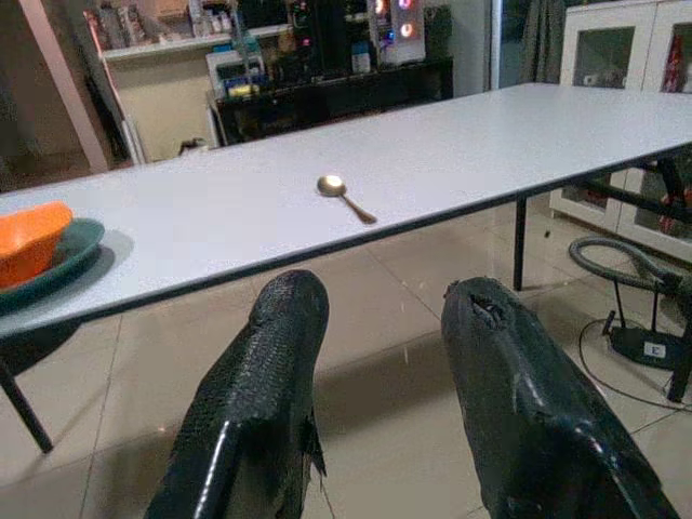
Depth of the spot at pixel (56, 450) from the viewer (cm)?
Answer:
111.5 cm
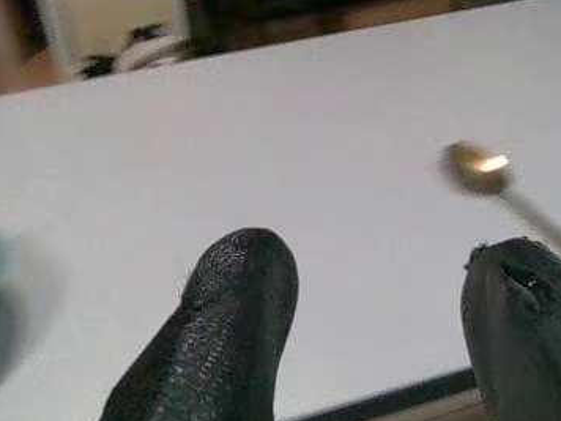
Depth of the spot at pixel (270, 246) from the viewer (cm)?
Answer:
9.7 cm
